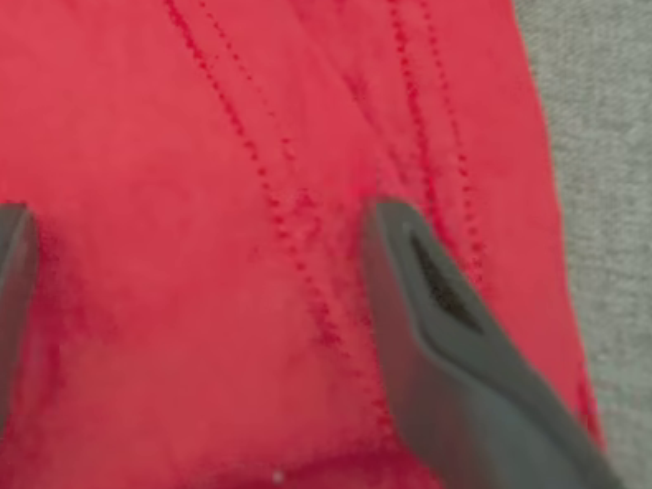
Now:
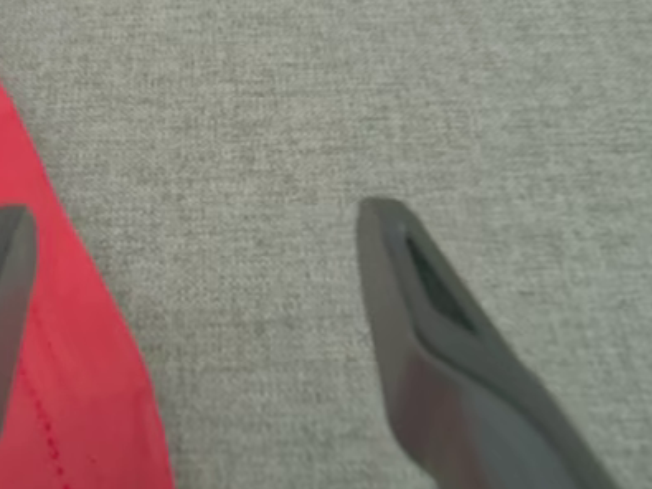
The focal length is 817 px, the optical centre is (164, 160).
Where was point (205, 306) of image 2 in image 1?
out of view
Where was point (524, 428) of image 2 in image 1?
on the gripper
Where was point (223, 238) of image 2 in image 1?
out of view
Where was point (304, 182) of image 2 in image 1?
out of view
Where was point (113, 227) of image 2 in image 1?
out of view
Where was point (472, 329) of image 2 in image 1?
on the gripper
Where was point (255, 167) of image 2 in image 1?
out of view
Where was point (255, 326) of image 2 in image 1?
out of view
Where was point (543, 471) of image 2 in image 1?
on the gripper
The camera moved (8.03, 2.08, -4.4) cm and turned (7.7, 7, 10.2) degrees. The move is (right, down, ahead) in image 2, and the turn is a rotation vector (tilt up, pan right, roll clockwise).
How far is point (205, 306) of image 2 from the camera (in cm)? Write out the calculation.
Match in image 1: out of view, so can't triangulate
Estimated depth: about 13.9 cm
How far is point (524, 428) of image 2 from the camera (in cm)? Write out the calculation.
Match in image 1: it moves with the camera, so can't triangulate
Estimated depth: about 7.4 cm
